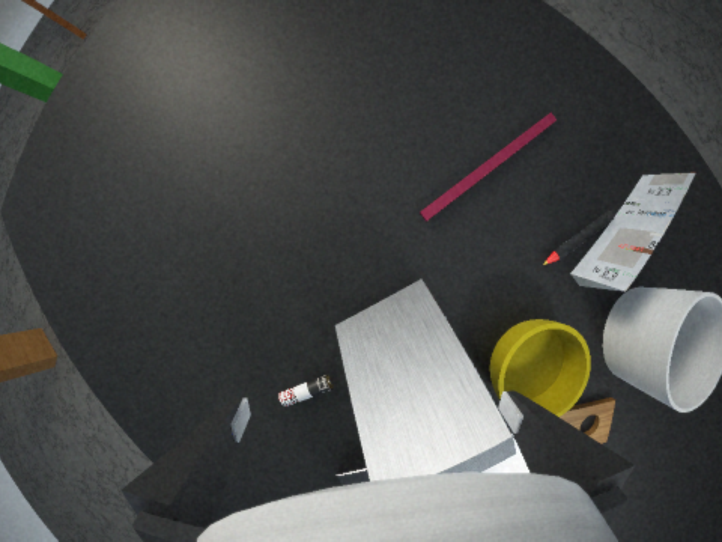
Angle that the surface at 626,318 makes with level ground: 89 deg
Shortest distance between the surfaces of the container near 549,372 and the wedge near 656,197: 42 millimetres
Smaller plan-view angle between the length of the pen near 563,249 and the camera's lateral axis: 31 deg
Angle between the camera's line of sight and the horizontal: 84 deg
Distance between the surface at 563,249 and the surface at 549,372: 114 millimetres
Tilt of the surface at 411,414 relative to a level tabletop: 53 deg
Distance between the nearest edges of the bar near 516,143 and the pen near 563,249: 89 millimetres
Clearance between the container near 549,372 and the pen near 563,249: 47 millimetres
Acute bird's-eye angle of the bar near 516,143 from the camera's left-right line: 37 deg
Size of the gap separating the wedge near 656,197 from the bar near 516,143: 108 millimetres
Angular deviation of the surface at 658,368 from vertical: 0 deg
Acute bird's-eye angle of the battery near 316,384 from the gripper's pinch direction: 25 deg
